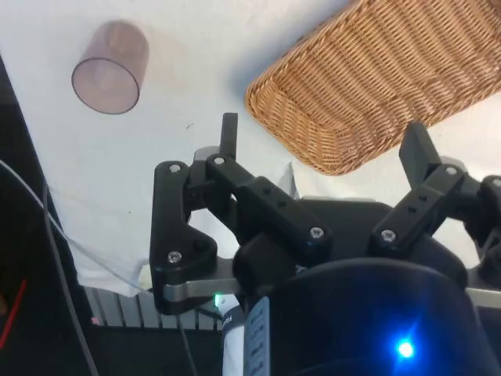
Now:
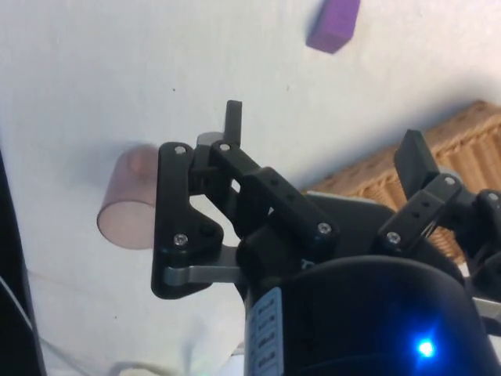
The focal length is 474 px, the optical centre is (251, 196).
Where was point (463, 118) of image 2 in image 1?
out of view
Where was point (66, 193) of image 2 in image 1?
[62, 79]
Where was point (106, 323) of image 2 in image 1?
[124, 219]
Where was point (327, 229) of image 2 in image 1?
moved
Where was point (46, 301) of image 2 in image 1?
[66, 198]
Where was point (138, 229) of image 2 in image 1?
[113, 91]
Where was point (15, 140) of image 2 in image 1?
[8, 26]
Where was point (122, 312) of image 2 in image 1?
[135, 206]
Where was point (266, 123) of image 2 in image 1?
out of view
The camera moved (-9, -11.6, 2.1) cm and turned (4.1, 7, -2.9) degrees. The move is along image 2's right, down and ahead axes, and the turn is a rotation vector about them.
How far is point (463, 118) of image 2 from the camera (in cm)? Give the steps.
Same point in image 1: out of view, so can't triangulate
Estimated depth ≈ 48.4 cm
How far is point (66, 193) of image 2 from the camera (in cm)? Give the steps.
Same point in image 1: (62, 79)
Lens distortion: small
Corrected for the turn = (62, 79) rotated by (-4.1, -7, 2.9) degrees = (1, 98)
Parallax in y = 98 - 193 = -95 px
Pixels from centre = 98 - 196 = -98 px
Depth = (focal length × move down - pixels from centre × move ahead) / parallax = (474 × (-11.6) - (-98) × 2.1) / (-95) = (-5498.4 - (-205.8)) / (-95) = -5292.6 / (-95) = 55.7 cm
